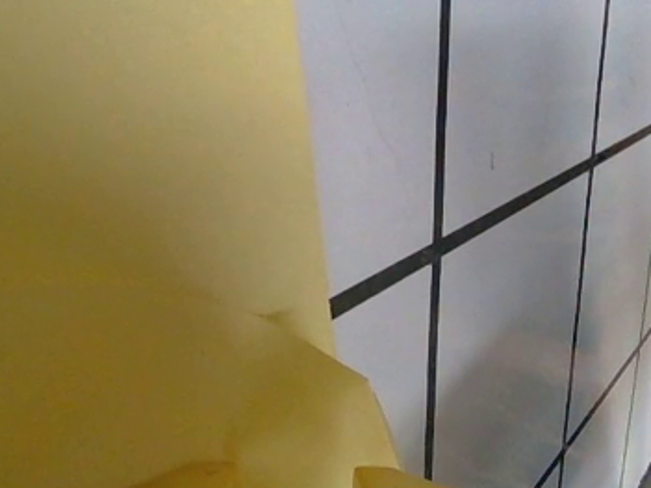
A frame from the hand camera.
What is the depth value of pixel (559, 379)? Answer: ~23.7 cm
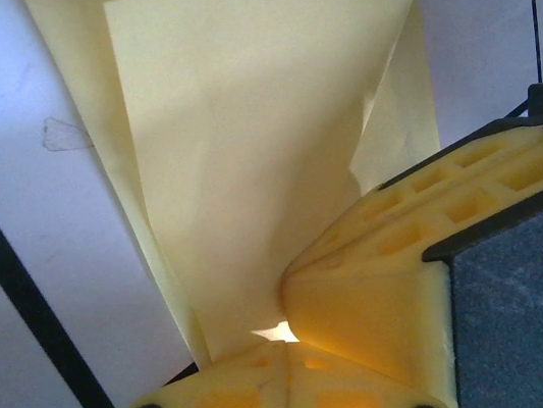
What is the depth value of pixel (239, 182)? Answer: ~8.2 cm
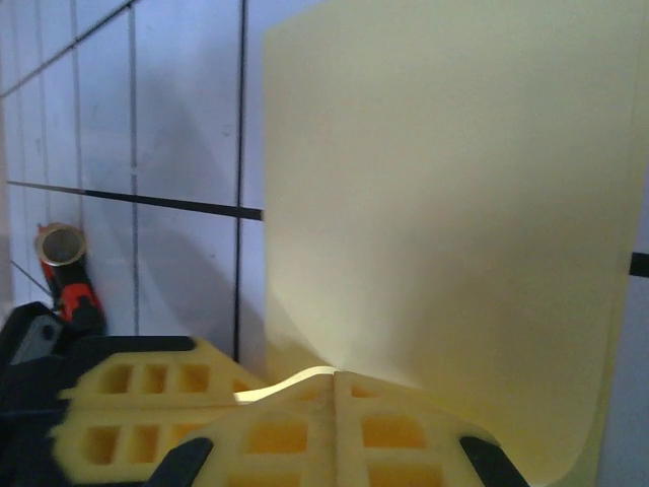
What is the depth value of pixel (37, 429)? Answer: ~11.2 cm
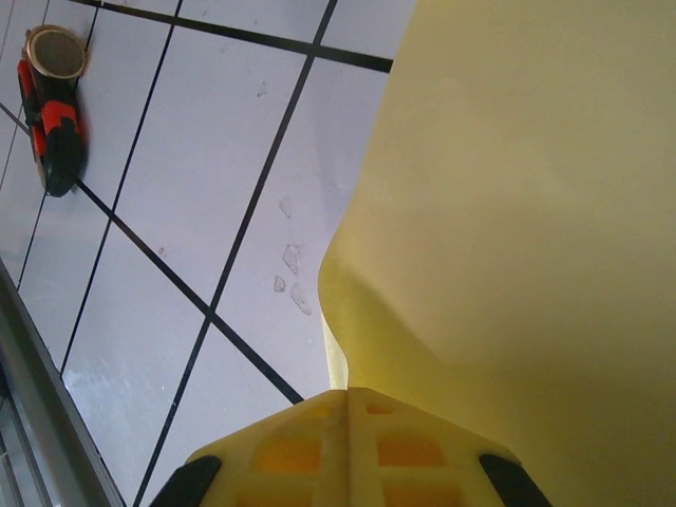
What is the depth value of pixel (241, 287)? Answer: ~14.7 cm
